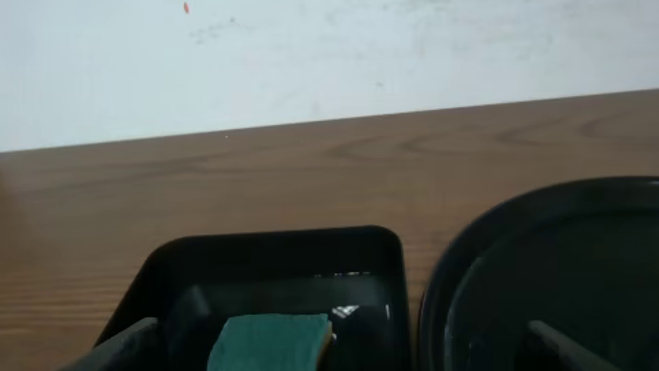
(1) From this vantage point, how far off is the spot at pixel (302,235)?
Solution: 33.1 centimetres
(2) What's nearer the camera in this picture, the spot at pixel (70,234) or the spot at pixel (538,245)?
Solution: the spot at pixel (538,245)
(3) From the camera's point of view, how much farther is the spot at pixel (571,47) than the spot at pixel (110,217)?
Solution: 9.0 centimetres
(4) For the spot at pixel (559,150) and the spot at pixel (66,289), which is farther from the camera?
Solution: the spot at pixel (559,150)
